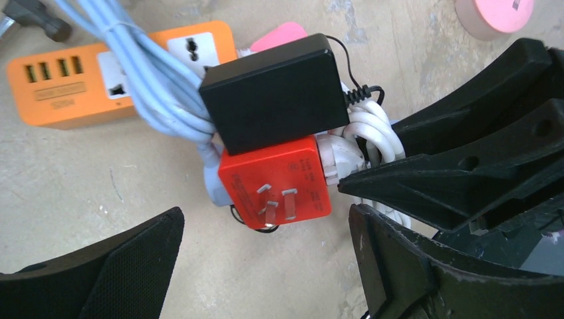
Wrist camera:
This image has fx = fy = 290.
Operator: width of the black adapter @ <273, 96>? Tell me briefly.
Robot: I'd estimate 4.7 cm.
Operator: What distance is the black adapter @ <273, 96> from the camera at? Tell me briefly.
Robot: About 14.1 cm from the camera.
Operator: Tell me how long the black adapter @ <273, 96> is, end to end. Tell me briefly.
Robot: I'd say 6.6 cm.
